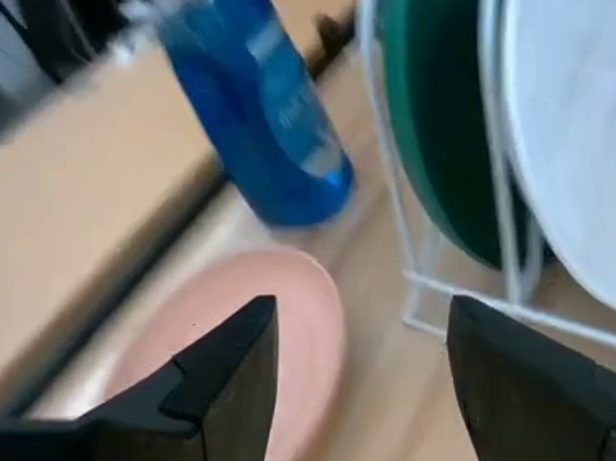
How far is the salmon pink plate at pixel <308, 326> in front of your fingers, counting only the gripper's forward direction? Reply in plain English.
Still 22.6cm.
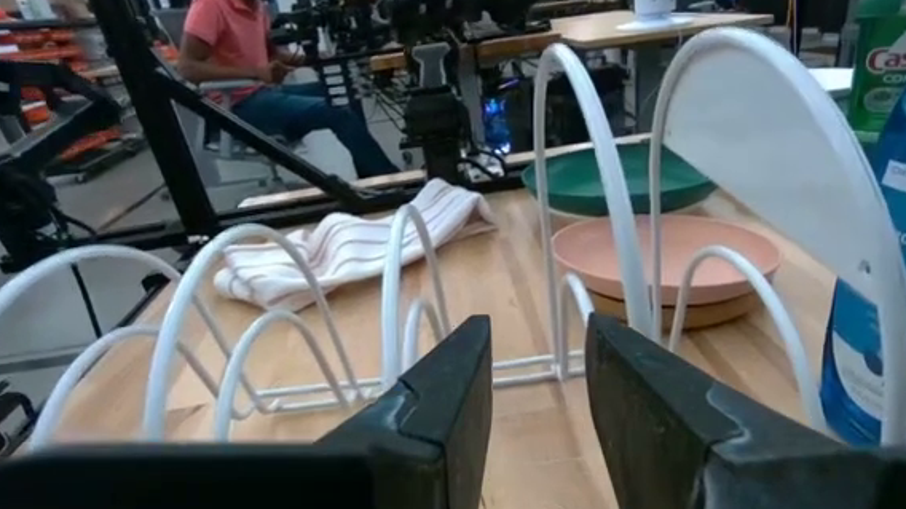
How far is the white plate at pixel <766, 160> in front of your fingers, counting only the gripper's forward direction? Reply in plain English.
Still 7.2cm.
